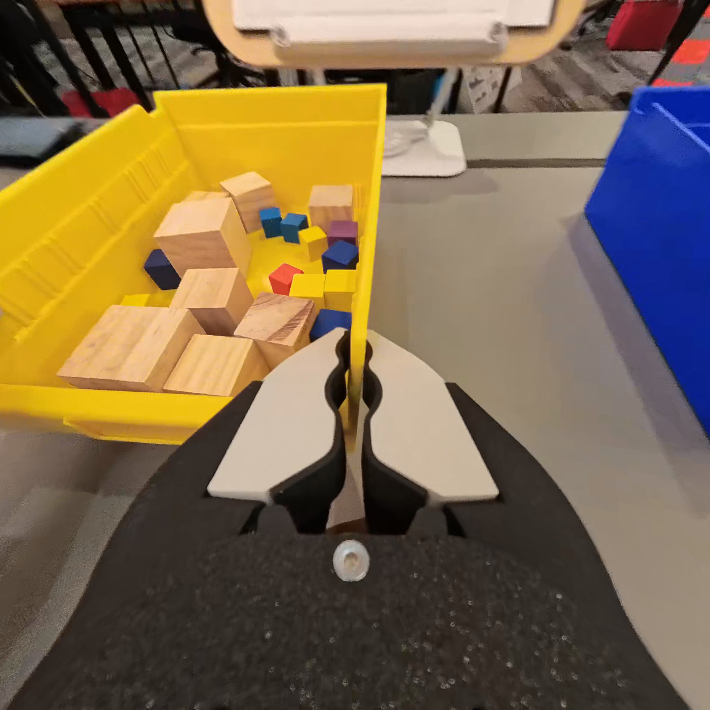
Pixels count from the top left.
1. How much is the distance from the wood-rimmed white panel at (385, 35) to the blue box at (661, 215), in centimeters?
~27.2 cm
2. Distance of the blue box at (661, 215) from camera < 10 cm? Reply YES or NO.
NO.
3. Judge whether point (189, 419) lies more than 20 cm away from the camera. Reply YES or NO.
NO.
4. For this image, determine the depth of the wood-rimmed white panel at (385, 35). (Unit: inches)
It's about 10.3 in away.
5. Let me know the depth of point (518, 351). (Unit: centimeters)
It's roughly 23.3 cm from the lens.
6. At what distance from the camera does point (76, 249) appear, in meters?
Roughly 0.201 m.
